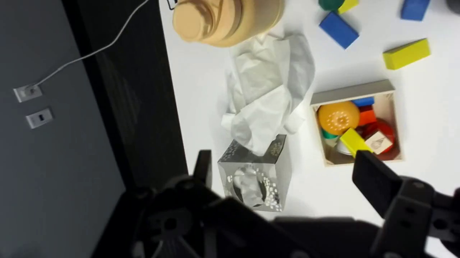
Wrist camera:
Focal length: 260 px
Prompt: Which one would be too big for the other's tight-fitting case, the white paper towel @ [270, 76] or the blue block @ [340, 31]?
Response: The white paper towel

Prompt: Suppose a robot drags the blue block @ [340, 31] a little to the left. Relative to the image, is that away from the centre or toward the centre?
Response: Toward the centre

